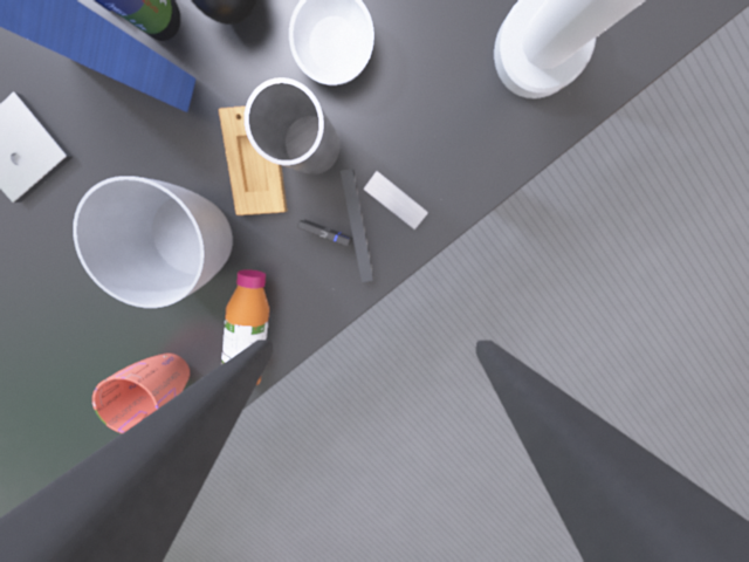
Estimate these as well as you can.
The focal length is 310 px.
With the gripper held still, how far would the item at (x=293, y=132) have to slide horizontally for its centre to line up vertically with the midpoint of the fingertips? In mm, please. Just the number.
144

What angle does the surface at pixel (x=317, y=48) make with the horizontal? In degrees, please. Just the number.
0

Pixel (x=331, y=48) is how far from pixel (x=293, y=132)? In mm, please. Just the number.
91

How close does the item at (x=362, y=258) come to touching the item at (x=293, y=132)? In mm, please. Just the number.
12

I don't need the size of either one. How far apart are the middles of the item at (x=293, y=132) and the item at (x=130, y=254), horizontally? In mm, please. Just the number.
181

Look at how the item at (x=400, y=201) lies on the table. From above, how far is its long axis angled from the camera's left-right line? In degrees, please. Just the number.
37

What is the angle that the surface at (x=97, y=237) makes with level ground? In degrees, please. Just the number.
86

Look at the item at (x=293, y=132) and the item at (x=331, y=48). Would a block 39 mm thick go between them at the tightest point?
no

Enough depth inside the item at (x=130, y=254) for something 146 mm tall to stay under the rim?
no

